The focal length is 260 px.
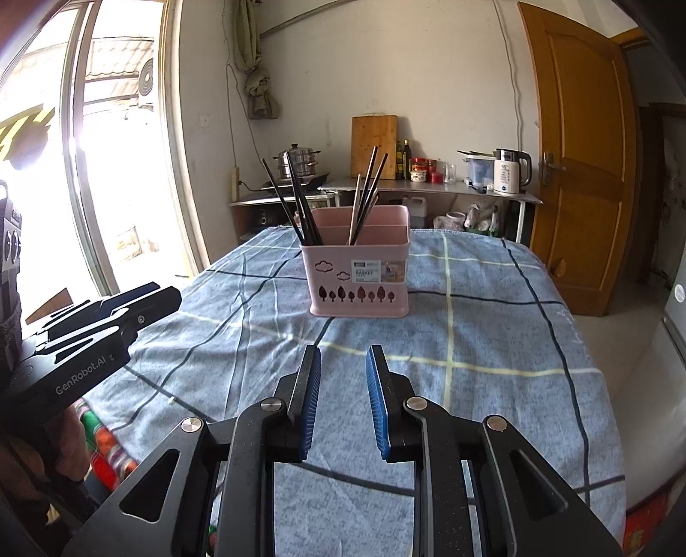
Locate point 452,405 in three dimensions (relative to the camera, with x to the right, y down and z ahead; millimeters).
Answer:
(111, 118, 231)

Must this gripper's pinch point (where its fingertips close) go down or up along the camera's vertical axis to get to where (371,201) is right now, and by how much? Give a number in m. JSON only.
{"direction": "up", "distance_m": 0.144}

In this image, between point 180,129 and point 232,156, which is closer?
point 180,129

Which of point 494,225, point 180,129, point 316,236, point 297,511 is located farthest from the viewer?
point 494,225

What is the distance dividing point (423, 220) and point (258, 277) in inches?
52.06

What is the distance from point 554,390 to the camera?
0.209 metres

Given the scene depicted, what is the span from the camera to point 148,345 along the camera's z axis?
0.343 metres

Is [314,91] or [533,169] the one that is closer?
[533,169]

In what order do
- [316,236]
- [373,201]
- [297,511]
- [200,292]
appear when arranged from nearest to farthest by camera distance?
[297,511]
[373,201]
[316,236]
[200,292]

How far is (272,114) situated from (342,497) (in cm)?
212.1

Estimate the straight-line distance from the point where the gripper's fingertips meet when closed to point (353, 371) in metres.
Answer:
0.174

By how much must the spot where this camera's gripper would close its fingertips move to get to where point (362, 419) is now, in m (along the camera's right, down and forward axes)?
(0.019, 0.092, 0.105)

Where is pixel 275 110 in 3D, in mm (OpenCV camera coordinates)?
(-494, -1334, 1618)

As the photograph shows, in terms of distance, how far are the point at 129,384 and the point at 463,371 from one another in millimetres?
447

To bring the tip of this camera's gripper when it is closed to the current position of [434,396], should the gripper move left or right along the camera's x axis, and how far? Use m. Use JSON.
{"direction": "right", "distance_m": 0.095}

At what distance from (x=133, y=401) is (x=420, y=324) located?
410mm

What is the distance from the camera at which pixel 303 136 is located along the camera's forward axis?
66.32 inches

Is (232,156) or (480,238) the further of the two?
(232,156)

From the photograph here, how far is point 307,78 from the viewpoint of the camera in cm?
144.1

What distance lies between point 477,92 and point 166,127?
189.2 centimetres

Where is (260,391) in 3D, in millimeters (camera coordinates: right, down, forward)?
(-92, 117, 273)

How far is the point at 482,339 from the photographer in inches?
11.96

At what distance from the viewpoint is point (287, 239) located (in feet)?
2.300

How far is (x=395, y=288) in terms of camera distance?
357 millimetres

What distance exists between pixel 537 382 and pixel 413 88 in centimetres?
176.6

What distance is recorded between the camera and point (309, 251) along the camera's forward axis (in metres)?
0.349

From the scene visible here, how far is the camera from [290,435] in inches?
2.65
